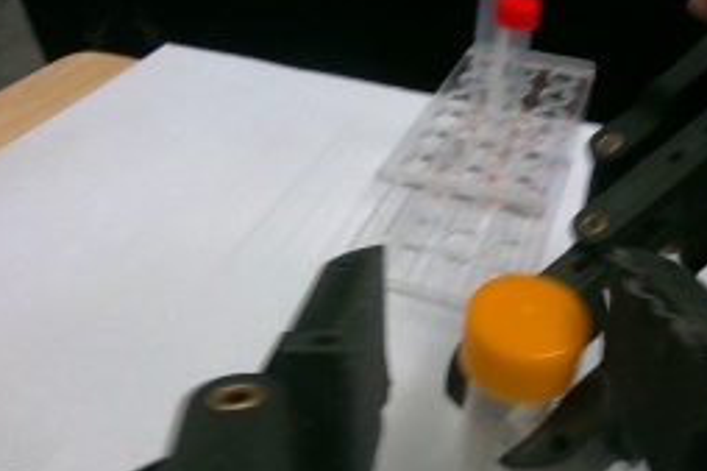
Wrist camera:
Question: Looking at this photo, what's the depth of the orange cap at <527, 330> (inches)?
Answer: 3.9 in

Question: Teleop here, how wide is the orange cap at <527, 330> so I can set the jaws (inches)?
Answer: 0.8 in

